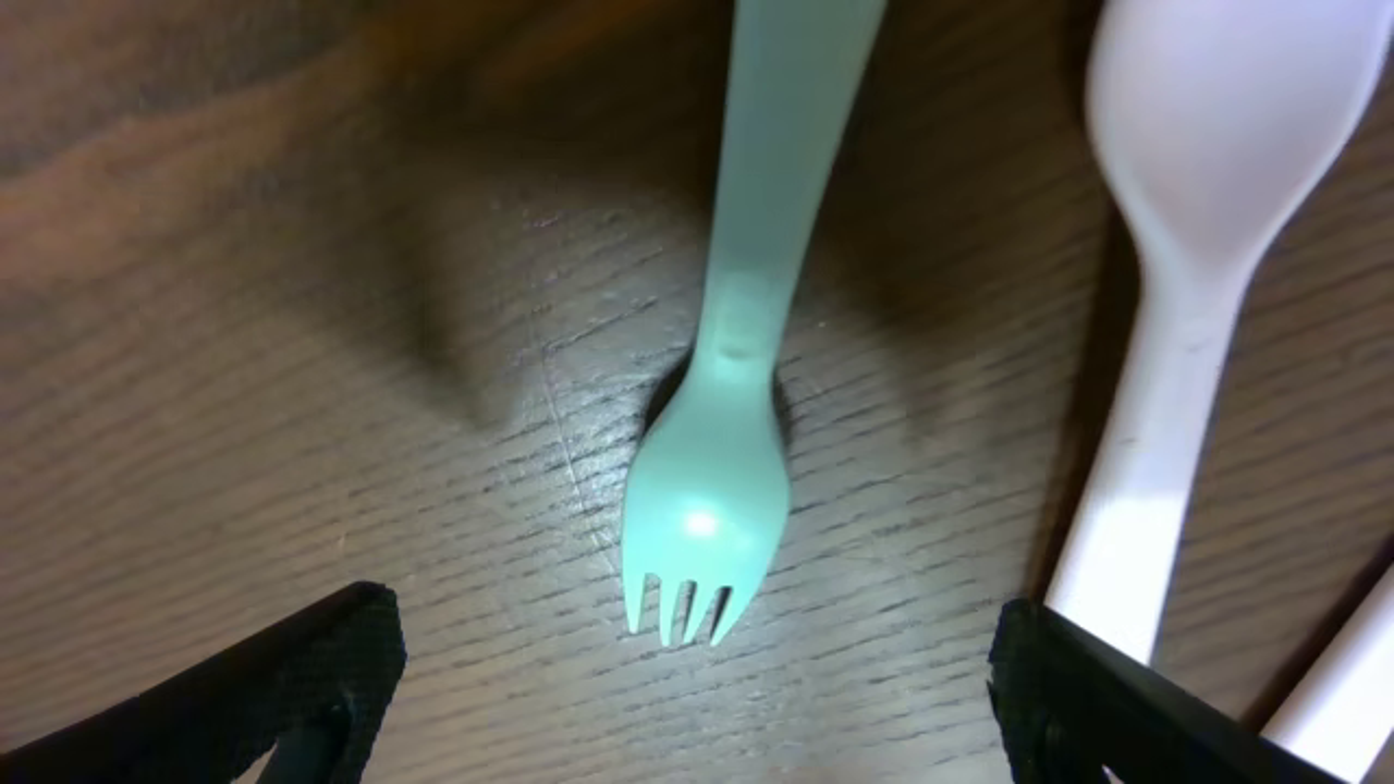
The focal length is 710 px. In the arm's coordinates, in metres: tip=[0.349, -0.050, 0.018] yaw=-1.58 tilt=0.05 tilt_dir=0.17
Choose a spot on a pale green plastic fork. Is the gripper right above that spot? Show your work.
Pale green plastic fork: at (719, 438)
Where the gripper would land: (691, 561)
Gap right in the image: about 0.005 m
Gap up in the image: about 0.021 m
Image right, in the arm's axes = (cos(yaw), sin(yaw)) = (cos(-1.58), sin(-1.58)) = (-0.009, -1.000)
Image up, in the arm's axes = (-sin(yaw), cos(yaw)) = (1.000, -0.009)
Move = gap right * image right + gap up * image up = 0.005 * (-0.009, -1.000) + 0.021 * (1.000, -0.009) = (0.021, -0.005) m
Goal = tip + move = (0.349, -0.050) + (0.021, -0.005) = (0.370, -0.055) m
Length of the move = sqrt(0.021^2 + (-0.005)^2) = 0.022 m
Lined up (within 0.02 m)? 0.022 >= 0.02, so no
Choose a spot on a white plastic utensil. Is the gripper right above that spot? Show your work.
White plastic utensil: at (1199, 262)
Where the gripper would land: (691, 561)
Gap right in the image: about 0.070 m
Gap up in the image: about 0.048 m
Image right, in the arm's axes = (cos(yaw), sin(yaw)) = (cos(-1.58), sin(-1.58)) = (-0.009, -1.000)
Image up, in the arm's axes = (-sin(yaw), cos(yaw)) = (1.000, -0.009)
Move = gap right * image right + gap up * image up = 0.070 * (-0.009, -1.000) + 0.048 * (1.000, -0.009) = (0.047, -0.070) m
Goal = tip + move = (0.349, -0.050) + (0.047, -0.070) = (0.396, -0.120) m
Length of the move = sqrt(0.047^2 + (-0.070)^2) = 0.084 m
Lined up (within 0.02 m)? 0.084 >= 0.02, so no
